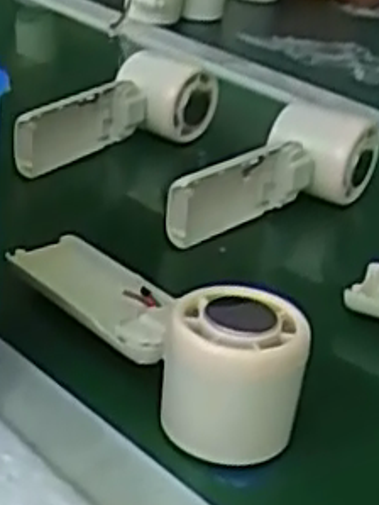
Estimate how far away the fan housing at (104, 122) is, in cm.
66.1
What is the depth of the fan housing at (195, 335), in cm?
43.9
